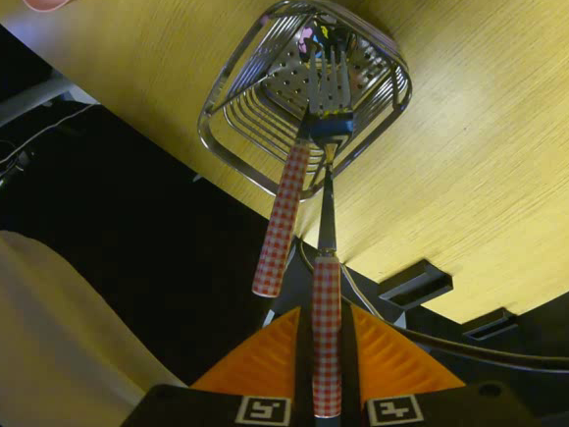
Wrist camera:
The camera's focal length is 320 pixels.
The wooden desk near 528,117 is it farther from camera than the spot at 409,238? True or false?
false
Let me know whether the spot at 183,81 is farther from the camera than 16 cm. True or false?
true
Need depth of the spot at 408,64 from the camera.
18.4 cm
